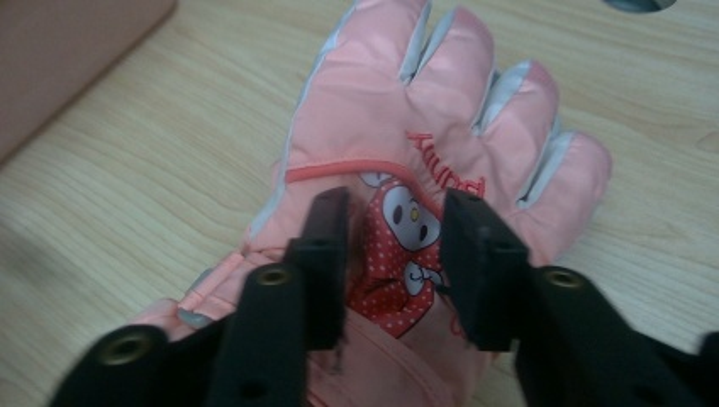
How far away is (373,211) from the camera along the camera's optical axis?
0.102 m

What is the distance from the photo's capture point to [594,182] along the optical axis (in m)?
0.129

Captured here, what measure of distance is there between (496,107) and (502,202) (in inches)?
1.58

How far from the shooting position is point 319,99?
12.2 centimetres

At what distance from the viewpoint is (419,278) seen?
102mm

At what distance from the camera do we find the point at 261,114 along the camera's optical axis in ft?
0.758

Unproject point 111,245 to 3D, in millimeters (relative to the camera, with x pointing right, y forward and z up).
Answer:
(-137, 202, -23)

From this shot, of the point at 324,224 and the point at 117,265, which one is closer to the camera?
the point at 324,224

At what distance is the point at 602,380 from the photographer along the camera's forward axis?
4.6 cm

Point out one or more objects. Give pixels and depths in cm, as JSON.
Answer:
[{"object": "top pink glove", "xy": [407, 109], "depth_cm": 12.0}]

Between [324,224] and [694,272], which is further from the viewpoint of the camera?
[694,272]

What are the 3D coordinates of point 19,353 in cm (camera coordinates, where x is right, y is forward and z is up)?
(-16.7, 18.1, -7.4)

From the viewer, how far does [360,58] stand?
0.434 feet

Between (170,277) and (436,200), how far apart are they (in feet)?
0.485

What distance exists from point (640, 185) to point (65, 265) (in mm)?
304

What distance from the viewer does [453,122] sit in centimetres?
12.3

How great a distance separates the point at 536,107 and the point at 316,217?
0.101 meters

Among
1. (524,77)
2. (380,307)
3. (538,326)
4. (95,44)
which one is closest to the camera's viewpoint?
(538,326)
